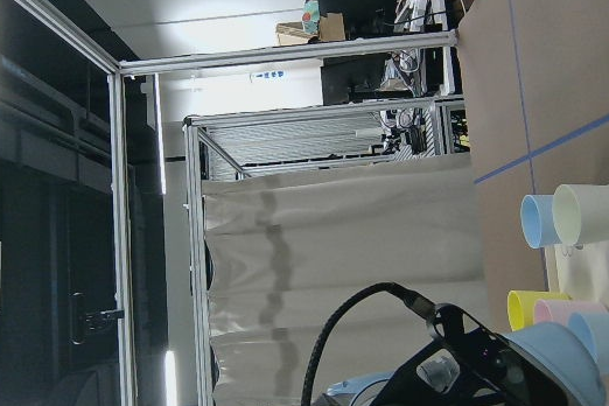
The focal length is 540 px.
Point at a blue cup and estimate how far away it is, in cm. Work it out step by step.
Location: (538, 226)
Endpoints: (534, 195), (543, 247)
Size in pixels = sqrt((543 - 534)^2 + (247 - 195)^2) = 53 px
Real size ≈ 7.2 cm
Depth = focal length * real size / size in pixels = 540 * 7.2 / 53 = 73.4 cm
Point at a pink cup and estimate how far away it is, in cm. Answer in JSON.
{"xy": [548, 310], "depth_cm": 72.6}
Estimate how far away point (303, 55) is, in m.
1.439
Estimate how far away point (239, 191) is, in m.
2.021
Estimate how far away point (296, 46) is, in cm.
143.4
